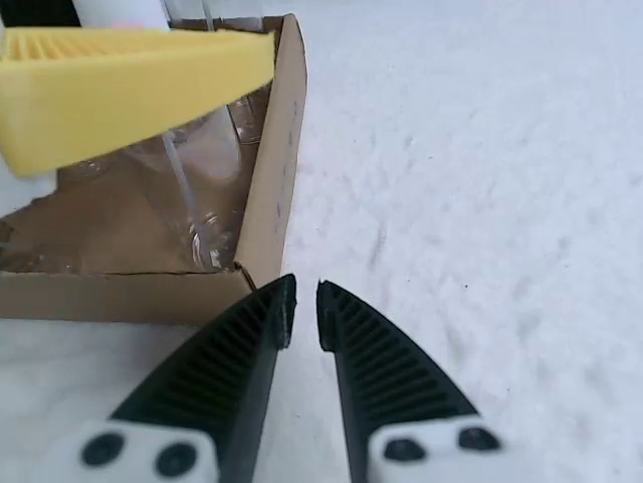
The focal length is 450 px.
What's the camera's distance to pixel (586, 203)?
Roughly 22.2cm.
What's the camera's distance to pixel (193, 112)?
Roughly 10.3cm.
What's the camera's distance to pixel (472, 306)?
Roughly 19.7cm.
What's the camera's distance to pixel (103, 307)?
Roughly 19.4cm.
What's the camera's distance to pixel (454, 166)?
Roughly 24.4cm.
What's the camera's distance to pixel (296, 101)?
Roughly 25.7cm.
i need the depth for pixel (416, 95)
It's 27.9cm away.
how far is pixel (586, 203) from pixel (454, 166) in real life
Around 6.6cm.
